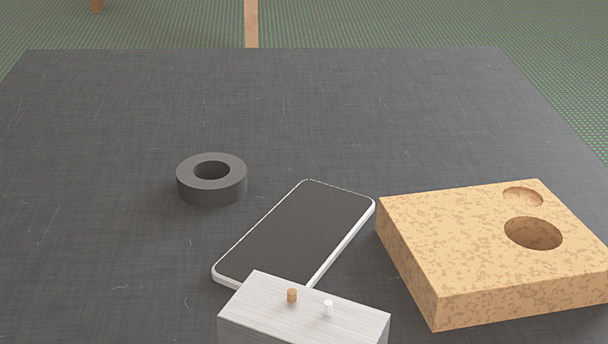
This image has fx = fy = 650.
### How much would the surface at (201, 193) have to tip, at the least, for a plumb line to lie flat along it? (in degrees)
1

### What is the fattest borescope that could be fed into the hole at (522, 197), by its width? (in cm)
3.1

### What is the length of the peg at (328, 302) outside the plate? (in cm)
0.8

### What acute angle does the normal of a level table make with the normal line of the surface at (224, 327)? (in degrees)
90

